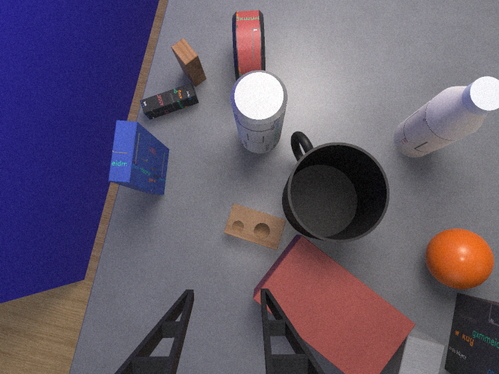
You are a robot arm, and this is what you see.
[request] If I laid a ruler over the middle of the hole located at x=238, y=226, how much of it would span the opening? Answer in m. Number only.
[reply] 0.014
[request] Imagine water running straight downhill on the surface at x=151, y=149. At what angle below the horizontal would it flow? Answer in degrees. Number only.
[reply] 90
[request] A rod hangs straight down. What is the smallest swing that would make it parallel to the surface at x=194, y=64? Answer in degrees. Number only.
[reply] 0
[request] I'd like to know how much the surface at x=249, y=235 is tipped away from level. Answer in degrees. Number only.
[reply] 0
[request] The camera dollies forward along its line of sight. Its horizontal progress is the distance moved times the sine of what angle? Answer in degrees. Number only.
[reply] 7
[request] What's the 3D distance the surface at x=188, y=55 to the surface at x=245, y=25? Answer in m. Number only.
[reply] 0.073
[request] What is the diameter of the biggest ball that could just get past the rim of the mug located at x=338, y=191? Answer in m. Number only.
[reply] 0.091
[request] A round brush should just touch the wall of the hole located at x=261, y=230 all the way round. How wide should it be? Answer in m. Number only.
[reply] 0.019
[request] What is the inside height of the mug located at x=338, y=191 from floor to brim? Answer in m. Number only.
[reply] 0.105
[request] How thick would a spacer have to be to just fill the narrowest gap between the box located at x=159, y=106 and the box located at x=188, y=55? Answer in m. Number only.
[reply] 0.005
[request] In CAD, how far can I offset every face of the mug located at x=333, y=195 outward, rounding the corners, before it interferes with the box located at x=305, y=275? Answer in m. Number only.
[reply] 0.004
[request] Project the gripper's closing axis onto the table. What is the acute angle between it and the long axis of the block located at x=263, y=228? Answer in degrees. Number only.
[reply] 19
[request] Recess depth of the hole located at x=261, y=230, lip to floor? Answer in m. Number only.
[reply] 0.013
